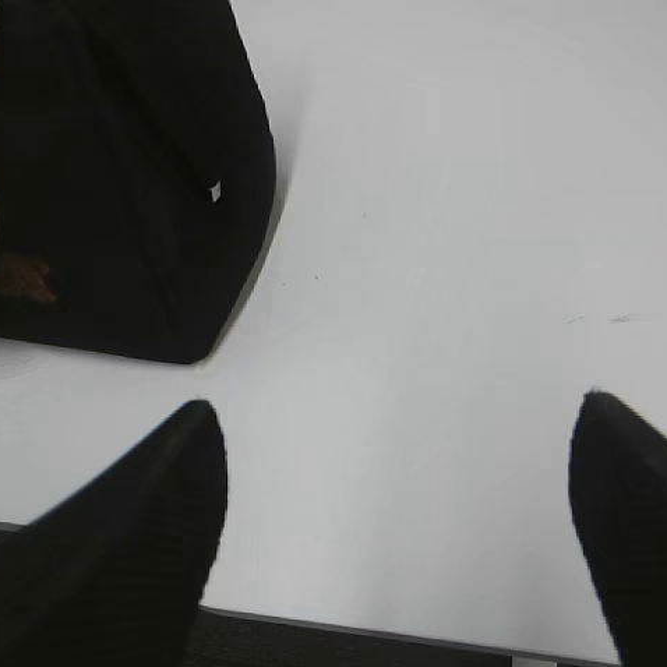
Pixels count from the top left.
In the plane normal to the approach direction, the tool must move to align with the bag at column 124, row 136 by 110 millimeters to the left and 21 millimeters up.
